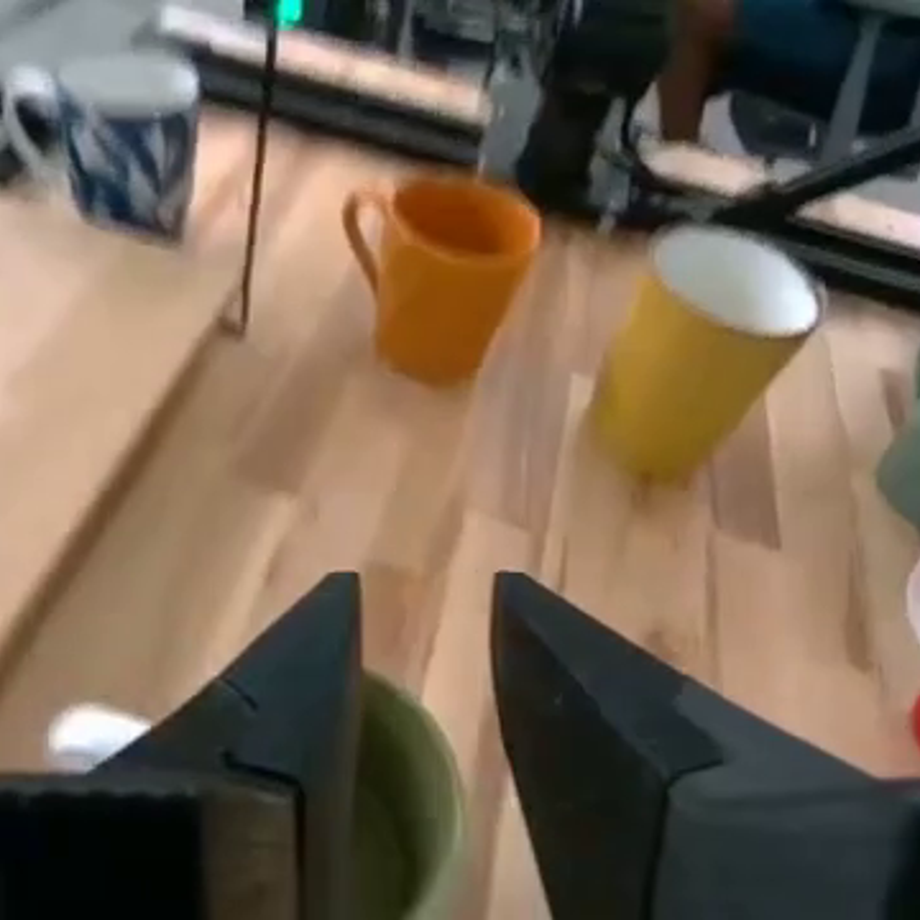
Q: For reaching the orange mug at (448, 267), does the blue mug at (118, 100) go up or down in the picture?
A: down
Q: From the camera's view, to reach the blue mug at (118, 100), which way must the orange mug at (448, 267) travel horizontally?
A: left
